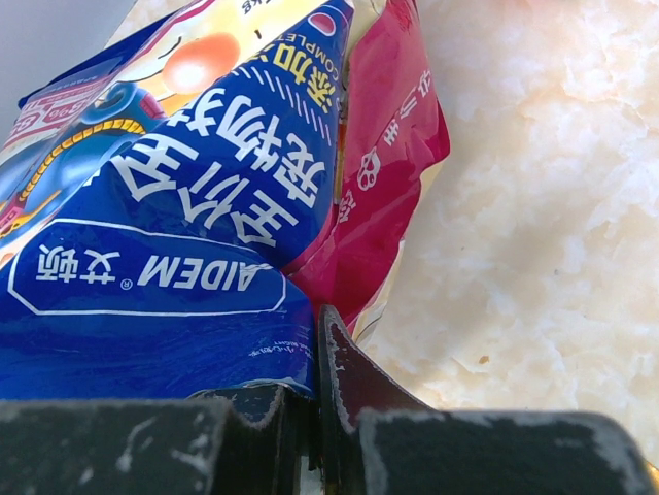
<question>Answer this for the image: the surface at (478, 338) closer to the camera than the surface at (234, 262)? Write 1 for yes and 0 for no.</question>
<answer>0</answer>
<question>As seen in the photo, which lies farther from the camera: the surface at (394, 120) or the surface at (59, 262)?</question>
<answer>Probably the surface at (394, 120).</answer>
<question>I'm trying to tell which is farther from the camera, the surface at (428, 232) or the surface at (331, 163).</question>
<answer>That's the surface at (428, 232).</answer>
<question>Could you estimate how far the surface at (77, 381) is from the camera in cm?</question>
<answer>Close to 11.8 centimetres.</answer>
